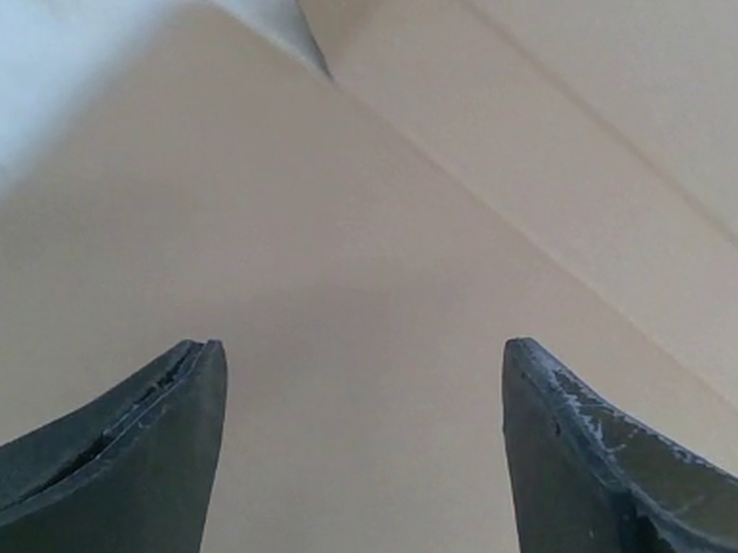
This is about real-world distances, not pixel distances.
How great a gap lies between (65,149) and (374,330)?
120mm

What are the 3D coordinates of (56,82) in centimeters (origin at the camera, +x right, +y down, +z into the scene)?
(-10.4, -6.4, 27.2)

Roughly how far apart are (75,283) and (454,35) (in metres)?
0.180

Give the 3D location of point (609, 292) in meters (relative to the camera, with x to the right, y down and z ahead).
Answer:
(0.100, 0.006, 0.337)

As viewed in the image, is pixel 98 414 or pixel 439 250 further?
pixel 439 250

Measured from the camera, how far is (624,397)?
1.074 feet

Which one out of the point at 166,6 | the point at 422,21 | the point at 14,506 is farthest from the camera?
the point at 422,21

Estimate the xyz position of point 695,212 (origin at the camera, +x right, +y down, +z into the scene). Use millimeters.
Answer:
(144, -28, 354)

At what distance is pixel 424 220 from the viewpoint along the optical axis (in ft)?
1.025

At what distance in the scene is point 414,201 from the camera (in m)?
0.313

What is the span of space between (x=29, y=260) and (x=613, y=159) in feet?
0.766

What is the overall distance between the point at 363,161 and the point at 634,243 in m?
0.126

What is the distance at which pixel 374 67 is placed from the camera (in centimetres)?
31.9

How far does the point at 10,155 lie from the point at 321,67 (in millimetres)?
115

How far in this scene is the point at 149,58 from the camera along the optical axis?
0.938ft

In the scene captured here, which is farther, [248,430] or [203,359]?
[248,430]

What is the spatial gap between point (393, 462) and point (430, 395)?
0.027 m

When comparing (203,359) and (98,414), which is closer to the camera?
(98,414)

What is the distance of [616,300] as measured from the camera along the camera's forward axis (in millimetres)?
337

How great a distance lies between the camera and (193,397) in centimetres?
12.6

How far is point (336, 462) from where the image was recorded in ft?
0.913

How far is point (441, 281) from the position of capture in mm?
309

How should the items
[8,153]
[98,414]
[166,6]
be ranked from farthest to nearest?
[166,6]
[8,153]
[98,414]
